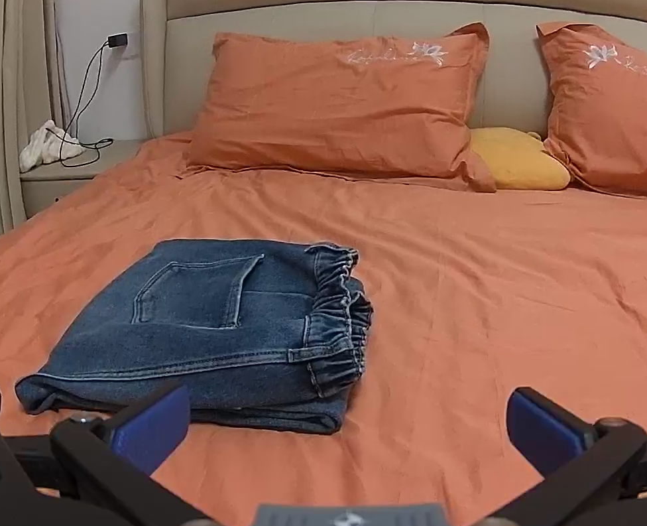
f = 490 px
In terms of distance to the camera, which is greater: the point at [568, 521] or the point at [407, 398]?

point at [407, 398]

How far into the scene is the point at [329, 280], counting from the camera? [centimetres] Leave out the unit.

51.0

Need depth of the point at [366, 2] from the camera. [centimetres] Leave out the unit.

116.6

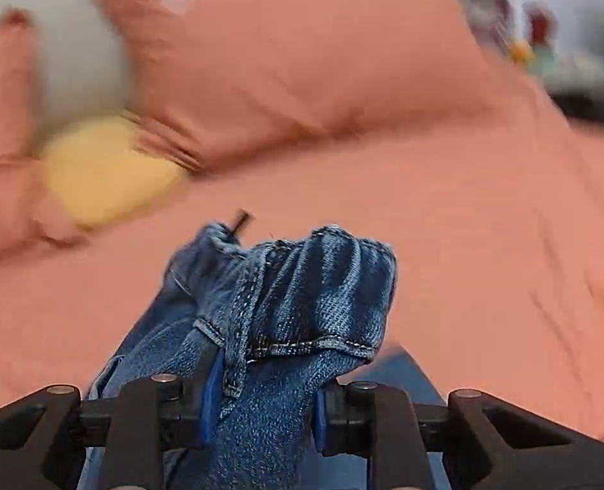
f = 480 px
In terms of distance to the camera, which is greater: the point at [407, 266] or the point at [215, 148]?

point at [215, 148]

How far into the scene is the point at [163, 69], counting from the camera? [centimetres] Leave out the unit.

73.4

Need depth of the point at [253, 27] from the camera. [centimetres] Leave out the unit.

71.9

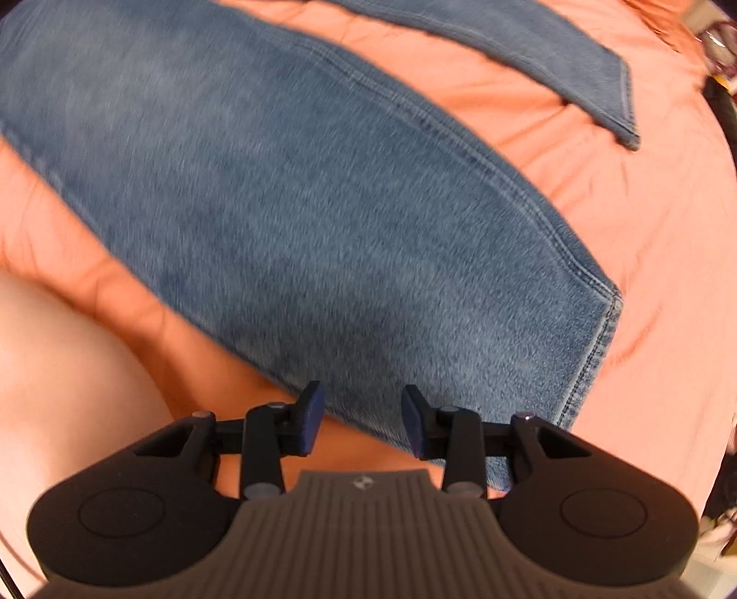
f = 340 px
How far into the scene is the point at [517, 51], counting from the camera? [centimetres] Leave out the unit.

18.1

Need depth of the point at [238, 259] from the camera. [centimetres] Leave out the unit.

14.8

